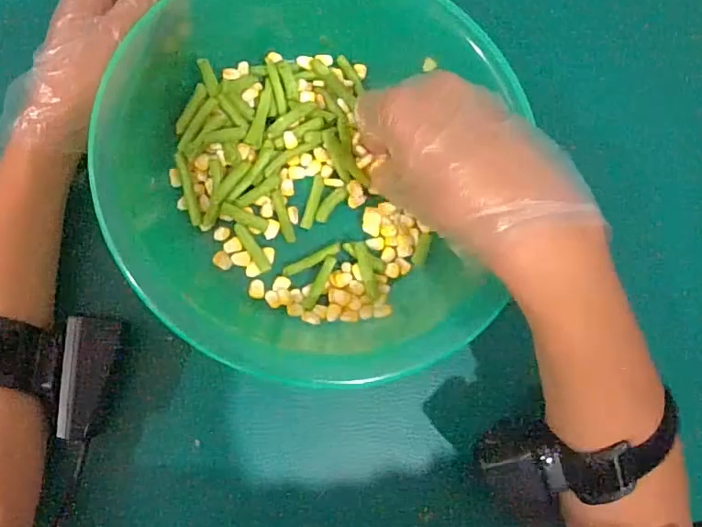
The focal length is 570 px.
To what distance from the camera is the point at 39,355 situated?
0.258 metres

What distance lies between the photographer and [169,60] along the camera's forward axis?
0.307 meters

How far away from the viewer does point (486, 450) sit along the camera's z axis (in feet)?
1.178

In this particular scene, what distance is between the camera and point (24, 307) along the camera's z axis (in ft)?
0.840

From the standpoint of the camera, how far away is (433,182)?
0.810 ft

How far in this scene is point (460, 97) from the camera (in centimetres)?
25.8

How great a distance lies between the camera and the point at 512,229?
0.751ft

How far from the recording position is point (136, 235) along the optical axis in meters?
0.269

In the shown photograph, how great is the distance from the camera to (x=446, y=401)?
1.150 ft
